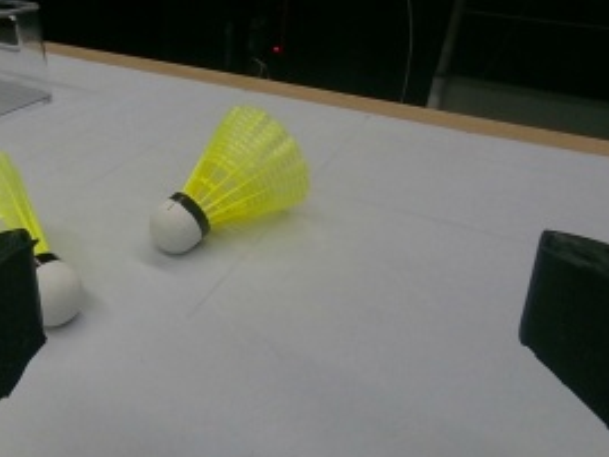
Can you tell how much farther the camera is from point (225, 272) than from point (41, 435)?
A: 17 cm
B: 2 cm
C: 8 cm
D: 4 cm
C
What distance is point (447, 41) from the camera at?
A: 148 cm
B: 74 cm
A
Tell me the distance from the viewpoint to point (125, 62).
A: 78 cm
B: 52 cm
B
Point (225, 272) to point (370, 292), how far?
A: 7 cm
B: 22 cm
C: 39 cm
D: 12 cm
A
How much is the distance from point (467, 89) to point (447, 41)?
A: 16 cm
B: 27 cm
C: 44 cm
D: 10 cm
A
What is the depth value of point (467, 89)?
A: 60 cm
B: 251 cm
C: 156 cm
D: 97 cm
C
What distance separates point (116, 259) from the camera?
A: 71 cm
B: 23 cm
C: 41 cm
B
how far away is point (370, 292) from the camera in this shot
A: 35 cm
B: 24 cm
B
